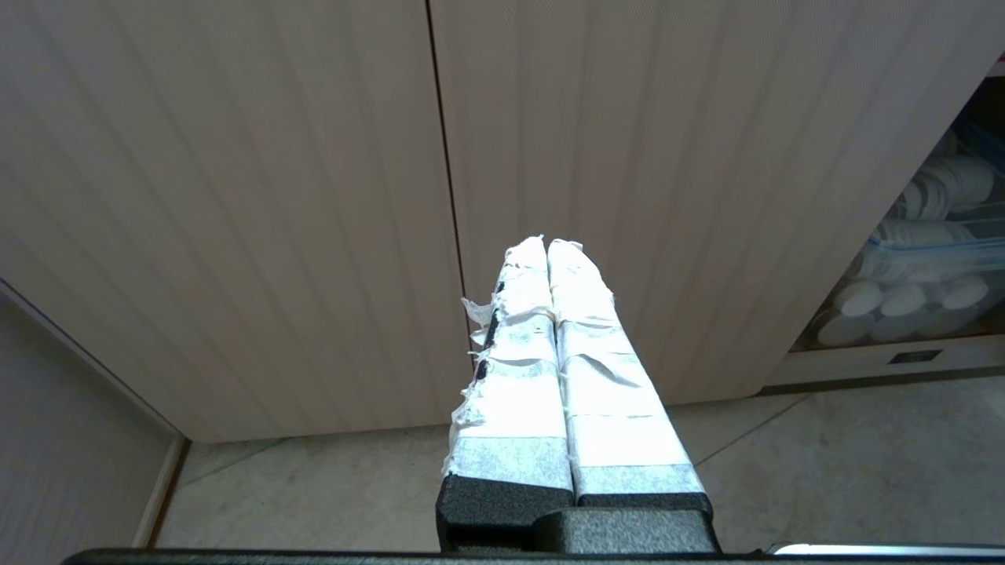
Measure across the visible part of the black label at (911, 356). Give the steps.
True size ≈ 7.3 cm
Edge pixels: (892, 359), (938, 354)
Apparent size = √((938 - 892)² + (359 - 354)²) = 46 px
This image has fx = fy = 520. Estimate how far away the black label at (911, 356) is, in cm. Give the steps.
Depth = focal length · true size / apparent size = 520 · 7.3 / 46 = 82.5 cm
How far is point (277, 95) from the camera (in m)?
0.358
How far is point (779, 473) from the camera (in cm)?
77.3
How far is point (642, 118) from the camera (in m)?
0.396
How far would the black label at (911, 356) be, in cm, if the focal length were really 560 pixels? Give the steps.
Depth = focal length · true size / apparent size = 560 · 7.3 / 46 = 88.9 cm
